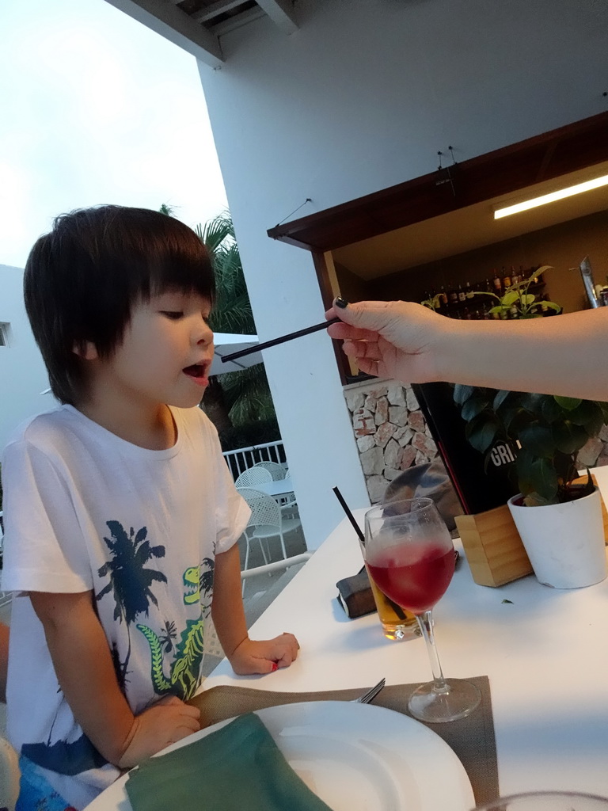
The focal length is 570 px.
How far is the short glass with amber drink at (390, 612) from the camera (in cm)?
83.1
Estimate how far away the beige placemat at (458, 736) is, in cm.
60.8
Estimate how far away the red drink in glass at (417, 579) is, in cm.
67.6
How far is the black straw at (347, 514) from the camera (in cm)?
101.1
